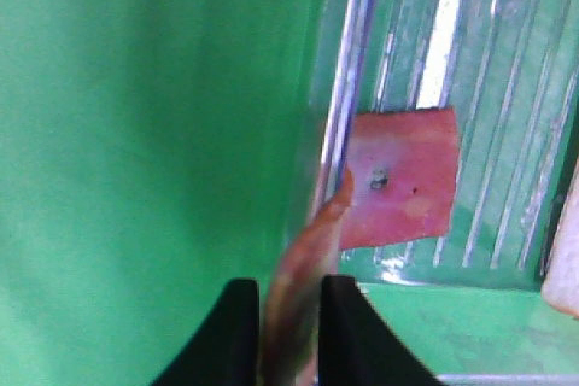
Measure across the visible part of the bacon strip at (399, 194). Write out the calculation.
Actual span ~ 4.5 cm
Opposite edges: (396, 244), (406, 111)
Span in pixels = sqrt((406 - 396)**2 + (244 - 111)**2) = 133 px
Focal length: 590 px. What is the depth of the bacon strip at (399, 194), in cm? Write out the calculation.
Depth = focal length * actual span / span in pixels = 590 * 4.5 / 133 = 20.0 cm
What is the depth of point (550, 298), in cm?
20.6
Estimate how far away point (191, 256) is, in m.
0.186
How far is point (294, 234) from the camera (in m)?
0.187
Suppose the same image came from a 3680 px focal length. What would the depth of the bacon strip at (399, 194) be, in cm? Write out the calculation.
Depth = focal length * actual span / span in pixels = 3680 * 4.5 / 133 = 124.5 cm
